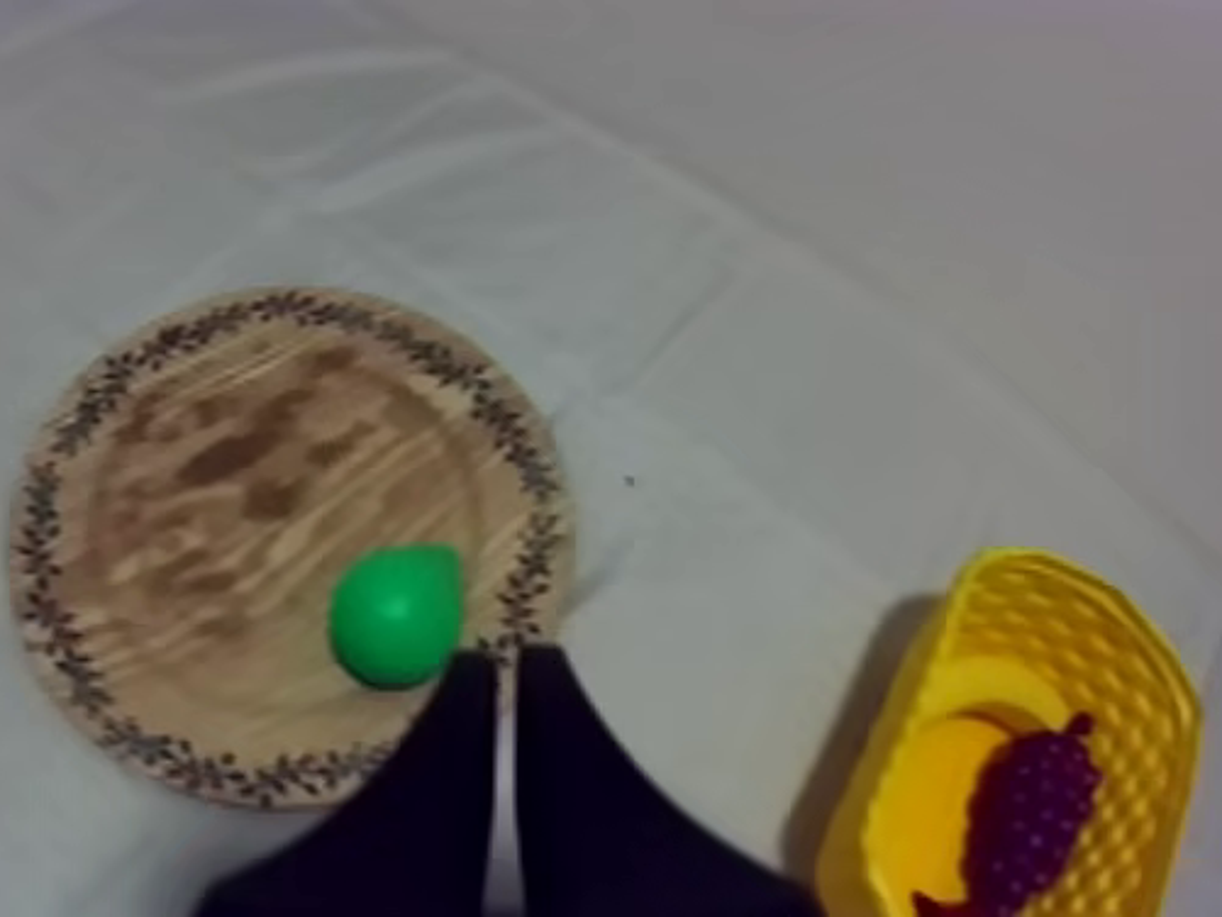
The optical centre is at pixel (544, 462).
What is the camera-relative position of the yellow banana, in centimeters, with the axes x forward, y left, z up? (45.5, -23.9, -12.0)
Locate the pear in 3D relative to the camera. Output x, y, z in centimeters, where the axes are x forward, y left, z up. (41.1, 6.4, -6.5)
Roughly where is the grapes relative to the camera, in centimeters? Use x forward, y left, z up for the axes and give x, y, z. (42.2, -25.1, -18.0)
